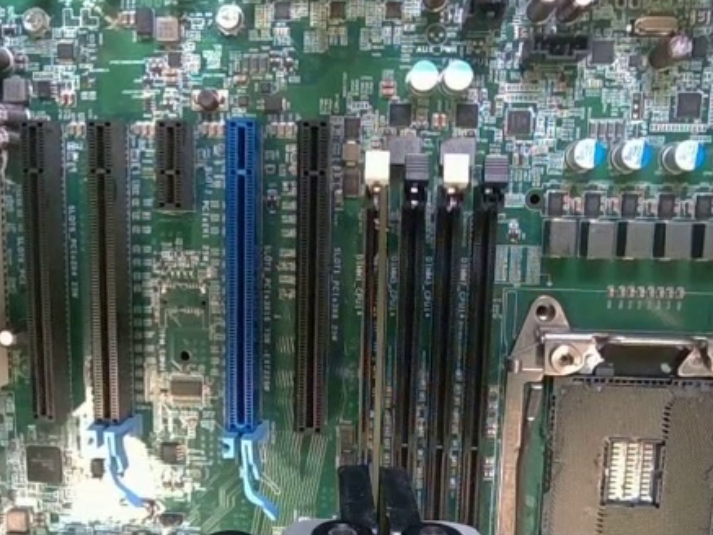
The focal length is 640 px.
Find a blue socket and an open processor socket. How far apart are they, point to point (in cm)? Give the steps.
Blue socket: pixel (242, 284), depth ~ 18.5 cm
Open processor socket: pixel (637, 455), depth ~ 18.8 cm
Difference in the image plane ~ 12.6 cm
Depth difference = 18.8 - 18.5 = 0.3 cm
Total distance = sqrt(difference in the image plane**2 + depth difference**2) = sqrt(12.6**2 + 0.3**2) = 12.6 cm
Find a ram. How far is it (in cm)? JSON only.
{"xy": [372, 333], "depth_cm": 19.0}
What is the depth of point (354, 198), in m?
0.19
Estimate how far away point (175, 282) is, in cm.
19.4
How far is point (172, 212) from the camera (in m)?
0.19
